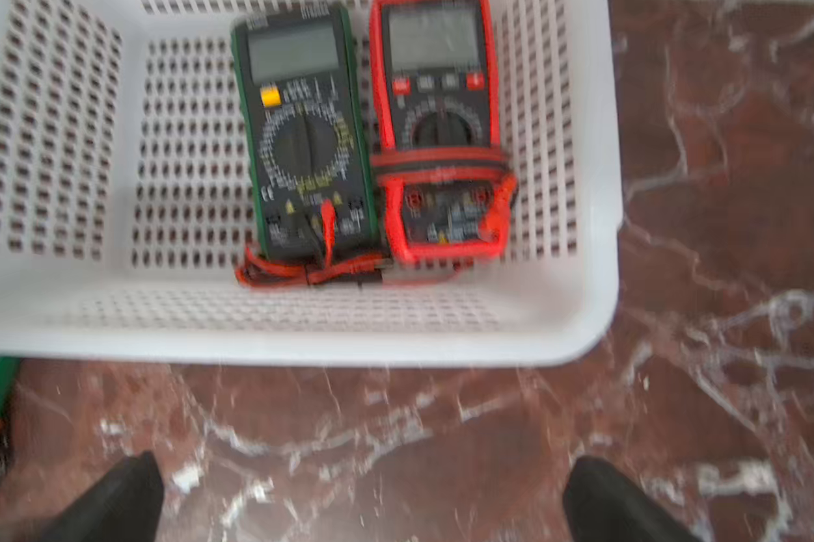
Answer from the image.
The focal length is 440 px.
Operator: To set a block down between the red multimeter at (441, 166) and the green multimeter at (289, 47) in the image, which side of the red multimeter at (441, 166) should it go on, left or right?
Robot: Left.
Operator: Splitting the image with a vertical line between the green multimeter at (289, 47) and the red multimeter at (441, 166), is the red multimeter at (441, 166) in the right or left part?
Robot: Right.
